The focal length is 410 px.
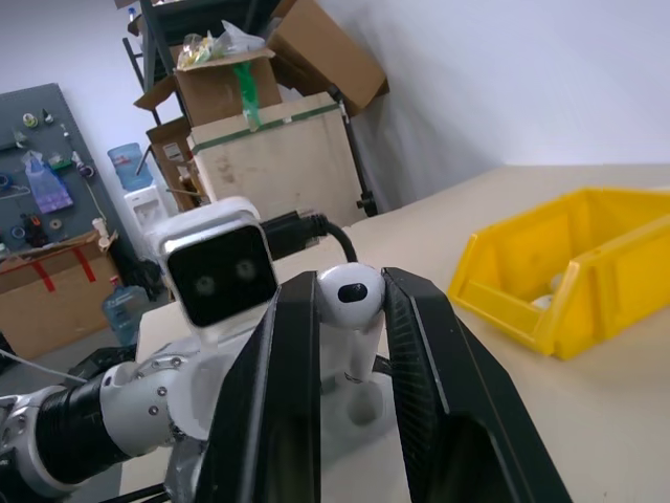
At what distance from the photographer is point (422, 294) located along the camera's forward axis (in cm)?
8.0

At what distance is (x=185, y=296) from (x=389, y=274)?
0.107m

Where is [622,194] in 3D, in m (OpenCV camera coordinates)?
(0.296, -0.057, 0.410)

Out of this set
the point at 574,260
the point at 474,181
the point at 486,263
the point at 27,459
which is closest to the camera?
the point at 27,459

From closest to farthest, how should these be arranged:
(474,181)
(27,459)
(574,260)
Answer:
(27,459)
(574,260)
(474,181)

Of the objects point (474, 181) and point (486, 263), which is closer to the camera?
point (486, 263)

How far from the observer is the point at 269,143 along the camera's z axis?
98.8 centimetres

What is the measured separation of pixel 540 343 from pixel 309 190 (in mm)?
793

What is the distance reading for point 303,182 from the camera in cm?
102.9

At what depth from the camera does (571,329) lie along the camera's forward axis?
0.308 meters

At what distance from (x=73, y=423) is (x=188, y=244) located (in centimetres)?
15.9

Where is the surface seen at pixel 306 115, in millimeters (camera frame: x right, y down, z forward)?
(-54, -331, 1007)

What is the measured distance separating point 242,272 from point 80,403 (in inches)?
6.08

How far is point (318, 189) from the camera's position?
3.431ft

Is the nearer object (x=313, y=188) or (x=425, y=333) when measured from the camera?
(x=425, y=333)

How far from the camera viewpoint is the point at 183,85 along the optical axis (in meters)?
0.934

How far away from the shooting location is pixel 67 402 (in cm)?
24.9

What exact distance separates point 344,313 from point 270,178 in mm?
937

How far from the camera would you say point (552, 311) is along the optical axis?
0.304m

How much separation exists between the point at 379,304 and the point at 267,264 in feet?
0.299

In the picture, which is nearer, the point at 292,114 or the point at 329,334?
the point at 329,334

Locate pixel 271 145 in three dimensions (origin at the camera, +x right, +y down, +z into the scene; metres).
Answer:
(-0.136, -0.254, 0.990)

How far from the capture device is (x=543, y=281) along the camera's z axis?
0.422 meters
